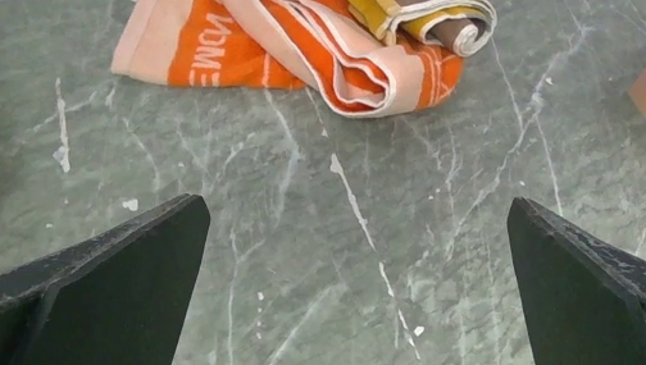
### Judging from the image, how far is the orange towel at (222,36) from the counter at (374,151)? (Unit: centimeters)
About 19.2 centimeters apart.

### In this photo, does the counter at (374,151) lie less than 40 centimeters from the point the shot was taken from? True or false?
false

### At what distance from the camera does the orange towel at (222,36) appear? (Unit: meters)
Roughly 0.554 meters from the viewpoint.

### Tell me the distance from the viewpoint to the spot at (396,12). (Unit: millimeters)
Approximately 494 millimeters.

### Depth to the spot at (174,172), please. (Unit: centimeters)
Estimated at 49.9 centimeters.

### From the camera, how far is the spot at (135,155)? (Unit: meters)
Maybe 0.506 meters.

